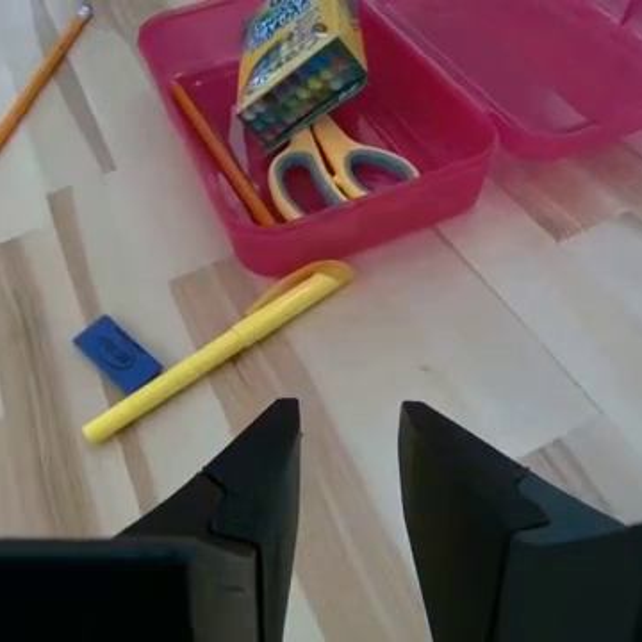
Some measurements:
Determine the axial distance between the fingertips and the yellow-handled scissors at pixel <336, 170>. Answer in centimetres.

Estimated 22.0 centimetres.

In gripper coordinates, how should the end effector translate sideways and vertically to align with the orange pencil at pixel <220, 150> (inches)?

In the gripper's own frame, pointing the fingers straight at the orange pencil at pixel <220, 150> calls for a shift of 2.0 inches to the left and 1.3 inches up.

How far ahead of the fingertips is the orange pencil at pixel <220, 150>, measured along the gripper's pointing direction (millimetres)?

Looks like 249 millimetres.

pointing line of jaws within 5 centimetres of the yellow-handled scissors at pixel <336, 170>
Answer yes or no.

Yes.

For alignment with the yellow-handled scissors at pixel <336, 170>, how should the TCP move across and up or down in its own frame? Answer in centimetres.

Go 1.3 centimetres to the right and 2.4 centimetres up.

